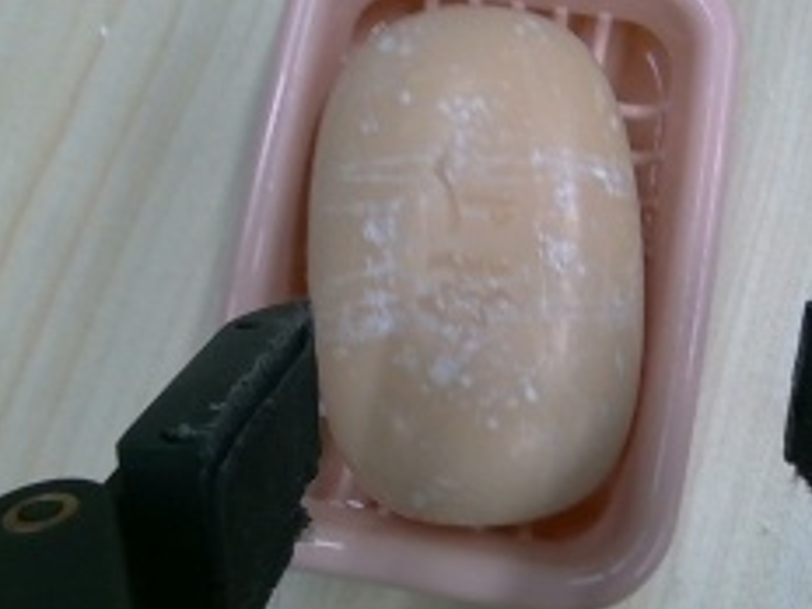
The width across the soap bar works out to 5.6cm.
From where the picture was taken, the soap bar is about 12.3cm away.
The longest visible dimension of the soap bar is 8.9cm.
